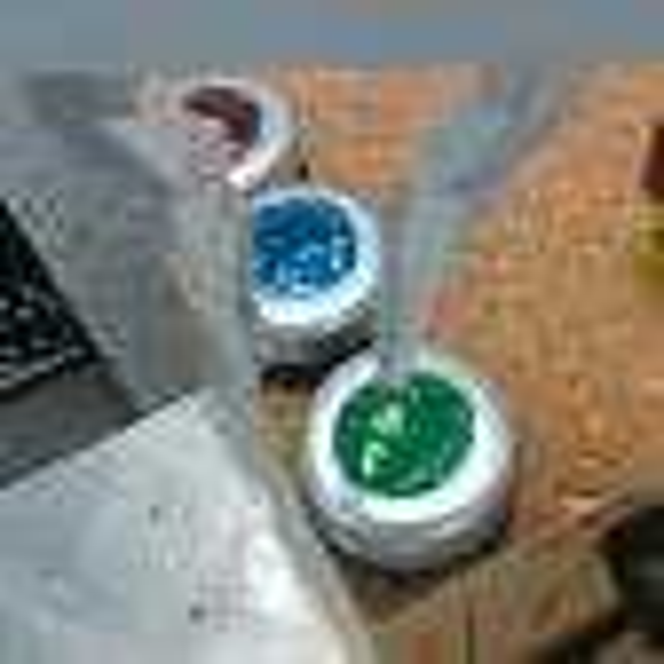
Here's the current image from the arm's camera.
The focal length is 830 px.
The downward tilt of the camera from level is 56 deg.
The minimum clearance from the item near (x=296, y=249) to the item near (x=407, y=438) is 40 millimeters.
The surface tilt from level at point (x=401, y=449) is 7 deg.
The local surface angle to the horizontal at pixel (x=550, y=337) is 0 deg.
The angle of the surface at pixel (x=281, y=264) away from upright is 80 deg.
